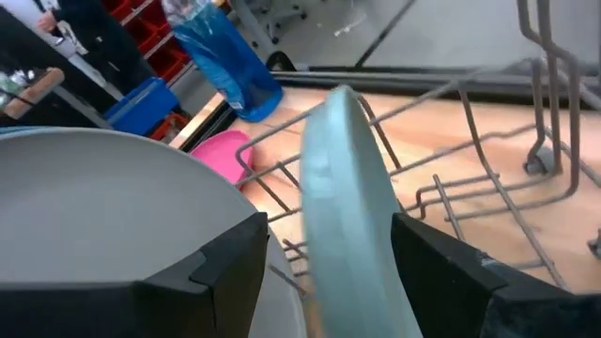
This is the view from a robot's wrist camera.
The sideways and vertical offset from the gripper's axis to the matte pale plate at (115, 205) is 140 millimeters to the left and 41 millimeters down.
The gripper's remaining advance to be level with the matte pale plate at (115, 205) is 91 millimeters.
